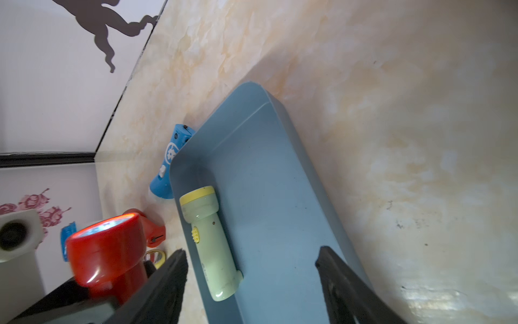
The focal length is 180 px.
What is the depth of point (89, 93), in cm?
49.2
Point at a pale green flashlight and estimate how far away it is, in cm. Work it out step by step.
Location: (210, 241)
Edges: (196, 249), (226, 239)
Span in pixels = sqrt((226 - 196)^2 + (249 - 239)^2) = 32 px
Real span: about 3.8 cm
Distance from the camera = focal length * real span / span in pixels = 180 * 3.8 / 32 = 21.4 cm
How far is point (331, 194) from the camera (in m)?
0.161
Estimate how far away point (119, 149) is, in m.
0.531
